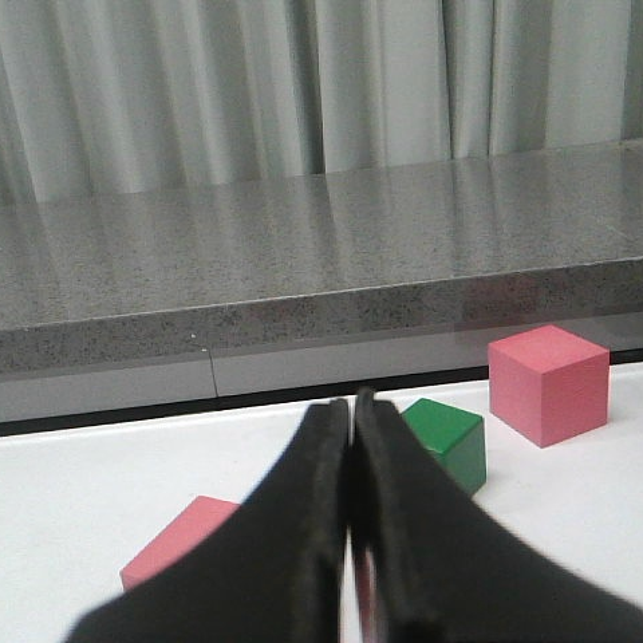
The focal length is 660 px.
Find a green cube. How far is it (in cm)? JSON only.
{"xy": [450, 432], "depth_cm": 40.6}
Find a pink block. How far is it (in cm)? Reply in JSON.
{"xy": [549, 375], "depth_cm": 44.9}
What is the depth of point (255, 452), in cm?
49.9
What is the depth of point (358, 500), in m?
0.11
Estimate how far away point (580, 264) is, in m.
0.53
